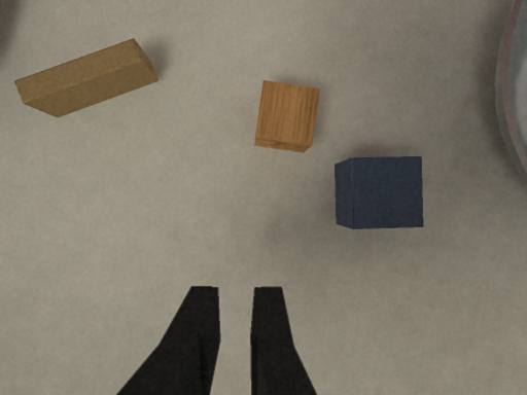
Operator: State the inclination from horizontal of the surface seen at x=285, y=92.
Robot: 0 deg
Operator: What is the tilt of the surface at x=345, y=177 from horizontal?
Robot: 90 deg
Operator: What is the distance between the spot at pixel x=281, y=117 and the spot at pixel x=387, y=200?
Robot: 5.7 cm
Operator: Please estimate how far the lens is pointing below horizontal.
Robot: 88 deg
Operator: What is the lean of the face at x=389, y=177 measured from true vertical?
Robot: 90 deg
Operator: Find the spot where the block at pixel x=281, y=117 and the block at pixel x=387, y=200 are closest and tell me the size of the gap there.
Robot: 1.7 cm
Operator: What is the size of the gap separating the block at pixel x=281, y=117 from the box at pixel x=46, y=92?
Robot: 5.1 cm
